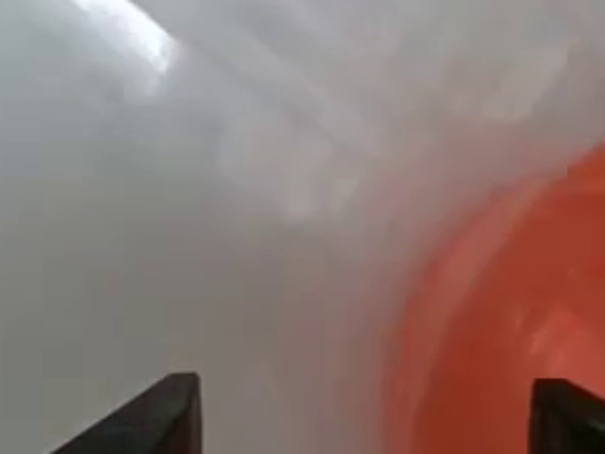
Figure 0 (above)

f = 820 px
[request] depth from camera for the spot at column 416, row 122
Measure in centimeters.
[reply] 17.0 centimeters.
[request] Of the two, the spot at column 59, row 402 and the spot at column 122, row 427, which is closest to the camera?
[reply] The spot at column 122, row 427, by the look of it.
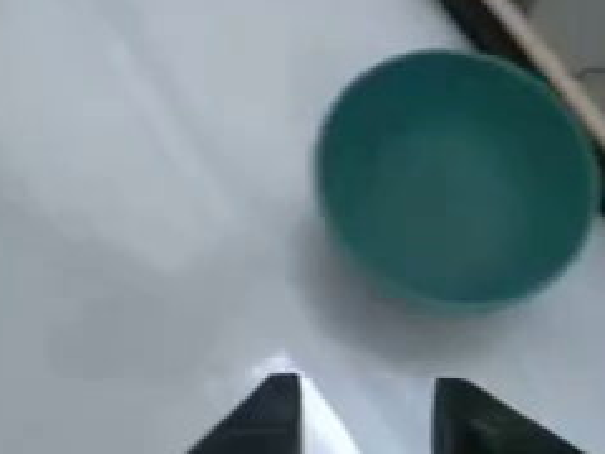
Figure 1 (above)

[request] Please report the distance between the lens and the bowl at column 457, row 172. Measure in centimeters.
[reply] I'd estimate 49.9 centimeters.
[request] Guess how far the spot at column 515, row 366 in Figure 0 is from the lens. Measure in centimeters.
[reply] I'd estimate 17.1 centimeters.
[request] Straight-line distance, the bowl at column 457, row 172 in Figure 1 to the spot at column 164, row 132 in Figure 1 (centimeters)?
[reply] My estimate is 18.5 centimeters.
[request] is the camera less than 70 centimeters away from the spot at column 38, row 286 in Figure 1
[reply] yep
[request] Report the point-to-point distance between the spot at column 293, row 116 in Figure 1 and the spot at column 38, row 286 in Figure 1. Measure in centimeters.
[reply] Approximately 19.2 centimeters.
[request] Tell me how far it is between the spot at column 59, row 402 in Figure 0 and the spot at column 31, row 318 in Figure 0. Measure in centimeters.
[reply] Approximately 1.7 centimeters.
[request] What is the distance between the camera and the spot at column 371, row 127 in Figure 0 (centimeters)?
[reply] Roughly 16.8 centimeters.
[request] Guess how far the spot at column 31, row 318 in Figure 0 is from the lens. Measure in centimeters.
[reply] Close to 15.5 centimeters.
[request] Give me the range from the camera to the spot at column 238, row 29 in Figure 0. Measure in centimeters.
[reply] About 16.1 centimeters from the camera.
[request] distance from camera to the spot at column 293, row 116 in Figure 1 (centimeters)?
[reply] 53.6 centimeters from the camera.
